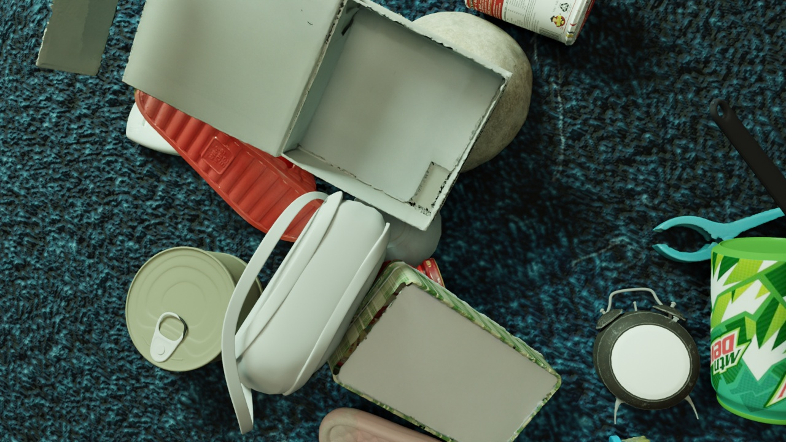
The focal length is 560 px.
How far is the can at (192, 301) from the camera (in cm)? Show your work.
Edges: (185, 246), (185, 371)
Real size ≈ 13.6 cm
Size in pixels = 371 − 246 = 125 px
Depth = focal length × real size ÷ size in pixels = 560 × 13.6 ÷ 125 = 60.9 cm
